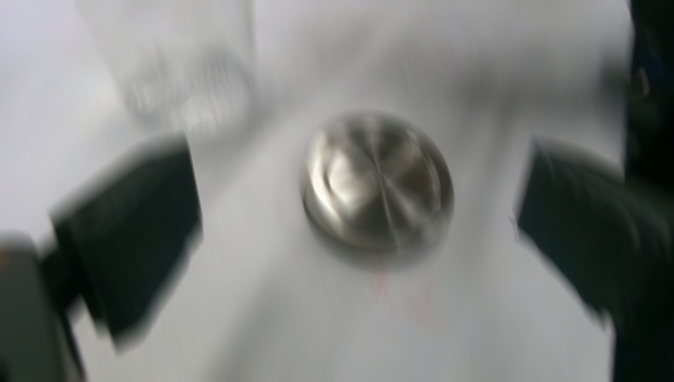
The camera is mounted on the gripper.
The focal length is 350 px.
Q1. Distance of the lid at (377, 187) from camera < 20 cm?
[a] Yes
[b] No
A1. a

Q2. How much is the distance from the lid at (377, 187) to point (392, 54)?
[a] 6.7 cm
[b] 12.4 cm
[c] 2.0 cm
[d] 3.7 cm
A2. b

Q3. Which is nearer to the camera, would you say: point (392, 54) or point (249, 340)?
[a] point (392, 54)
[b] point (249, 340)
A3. b

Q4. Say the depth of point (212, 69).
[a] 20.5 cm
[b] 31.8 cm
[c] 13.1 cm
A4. a

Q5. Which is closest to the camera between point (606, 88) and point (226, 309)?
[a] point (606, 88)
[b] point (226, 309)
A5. b

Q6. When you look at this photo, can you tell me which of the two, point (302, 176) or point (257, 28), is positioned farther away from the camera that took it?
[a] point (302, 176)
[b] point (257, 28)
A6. b

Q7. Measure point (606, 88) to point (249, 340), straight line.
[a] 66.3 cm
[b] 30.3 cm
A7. b

